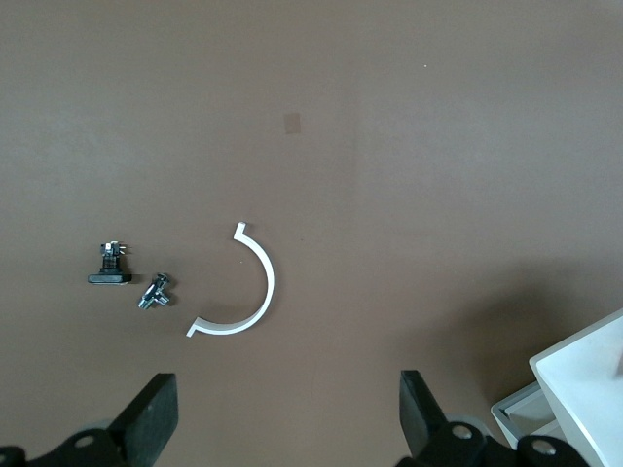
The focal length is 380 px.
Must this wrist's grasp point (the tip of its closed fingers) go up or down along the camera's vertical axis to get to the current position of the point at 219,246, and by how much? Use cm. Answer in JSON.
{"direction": "up", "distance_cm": 4.9}

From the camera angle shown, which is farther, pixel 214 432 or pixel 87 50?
pixel 214 432

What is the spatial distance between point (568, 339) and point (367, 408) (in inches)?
13.43

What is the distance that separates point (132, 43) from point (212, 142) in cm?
17.8

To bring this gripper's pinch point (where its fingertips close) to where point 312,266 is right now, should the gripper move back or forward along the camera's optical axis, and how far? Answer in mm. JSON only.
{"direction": "forward", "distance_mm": 424}

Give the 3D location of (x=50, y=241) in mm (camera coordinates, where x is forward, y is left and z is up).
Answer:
(571, 404, -6)

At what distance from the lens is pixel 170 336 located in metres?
0.596

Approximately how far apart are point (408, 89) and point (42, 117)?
21.25 inches

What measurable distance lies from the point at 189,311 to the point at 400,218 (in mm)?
360

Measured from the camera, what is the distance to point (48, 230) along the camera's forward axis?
0.569 meters

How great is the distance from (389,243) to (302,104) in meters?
0.248

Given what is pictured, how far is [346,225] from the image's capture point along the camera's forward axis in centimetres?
58.1

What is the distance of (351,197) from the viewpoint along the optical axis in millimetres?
576

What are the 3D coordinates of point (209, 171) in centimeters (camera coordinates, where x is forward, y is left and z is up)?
(56.5, 15.7, 9.9)

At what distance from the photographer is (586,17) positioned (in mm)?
551

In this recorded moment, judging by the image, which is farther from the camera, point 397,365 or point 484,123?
point 397,365

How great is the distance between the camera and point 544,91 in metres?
0.563

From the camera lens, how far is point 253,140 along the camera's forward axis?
0.561 m

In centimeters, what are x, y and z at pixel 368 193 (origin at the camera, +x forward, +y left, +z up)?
(57.6, -8.2, 6.8)

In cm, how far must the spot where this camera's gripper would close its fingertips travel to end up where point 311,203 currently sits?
42.7

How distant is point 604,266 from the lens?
0.601 m

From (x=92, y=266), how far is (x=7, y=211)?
148mm

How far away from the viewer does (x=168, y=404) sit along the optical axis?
0.471 ft

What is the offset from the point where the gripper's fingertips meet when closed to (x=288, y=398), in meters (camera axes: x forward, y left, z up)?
(0.451, 0.032, -0.201)

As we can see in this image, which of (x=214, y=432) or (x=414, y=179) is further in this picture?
(x=214, y=432)
